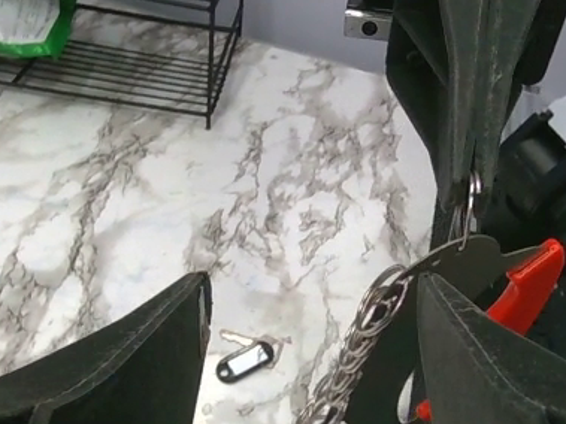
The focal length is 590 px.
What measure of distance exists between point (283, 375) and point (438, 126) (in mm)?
327

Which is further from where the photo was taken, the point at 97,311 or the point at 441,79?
the point at 97,311

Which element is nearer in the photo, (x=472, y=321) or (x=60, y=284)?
(x=472, y=321)

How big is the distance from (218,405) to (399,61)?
32.2 centimetres

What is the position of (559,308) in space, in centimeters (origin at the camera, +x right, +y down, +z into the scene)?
(26.4, 9.2, 53.6)

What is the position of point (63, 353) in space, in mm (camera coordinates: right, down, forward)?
(-35, 23, 98)

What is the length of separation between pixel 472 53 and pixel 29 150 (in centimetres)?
53.7

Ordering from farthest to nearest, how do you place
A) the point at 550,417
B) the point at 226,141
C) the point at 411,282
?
the point at 226,141, the point at 411,282, the point at 550,417

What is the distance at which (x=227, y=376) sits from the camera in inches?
18.13

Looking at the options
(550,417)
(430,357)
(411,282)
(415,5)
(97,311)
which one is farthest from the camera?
(97,311)

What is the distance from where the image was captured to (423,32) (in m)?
0.19

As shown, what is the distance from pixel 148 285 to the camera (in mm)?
512

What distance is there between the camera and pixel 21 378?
8.7cm

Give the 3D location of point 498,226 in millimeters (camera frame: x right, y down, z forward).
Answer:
(204, 13, 538)

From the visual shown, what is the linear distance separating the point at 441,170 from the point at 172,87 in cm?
56.6

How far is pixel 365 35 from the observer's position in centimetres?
22.2

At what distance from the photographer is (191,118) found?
663mm

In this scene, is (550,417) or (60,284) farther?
(60,284)

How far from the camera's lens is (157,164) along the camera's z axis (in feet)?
2.00

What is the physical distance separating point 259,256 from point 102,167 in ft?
0.61

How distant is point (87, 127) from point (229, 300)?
261 mm

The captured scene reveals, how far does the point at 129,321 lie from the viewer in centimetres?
11.2

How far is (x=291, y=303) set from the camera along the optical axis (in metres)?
0.51
